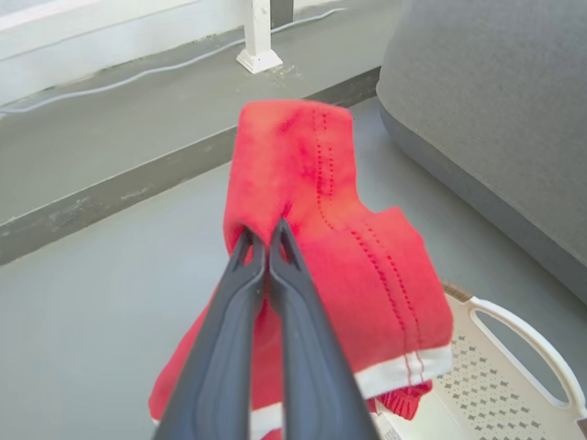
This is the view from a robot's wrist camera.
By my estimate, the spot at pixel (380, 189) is 53.5 centimeters from the camera.
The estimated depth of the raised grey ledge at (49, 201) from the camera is 38.6 centimeters.
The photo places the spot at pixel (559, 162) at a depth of 33.0 centimeters.
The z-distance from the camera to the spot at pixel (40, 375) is 33.3 centimeters.
